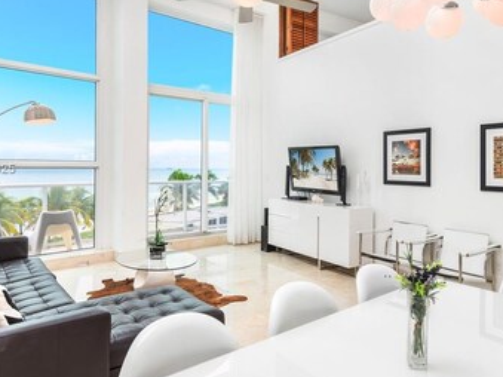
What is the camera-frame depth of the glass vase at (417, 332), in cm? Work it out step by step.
Edge pixels: (420, 296), (418, 370)
Real size across the line of sight ≈ 23.4 cm
Size in the image = sqrt((420 - 418)^2 + (370 - 296)^2) = 74 px
Focal length ≈ 390 px
Depth = focal length * real size / size in the image = 390 * 23.4 / 74 = 123.3 cm
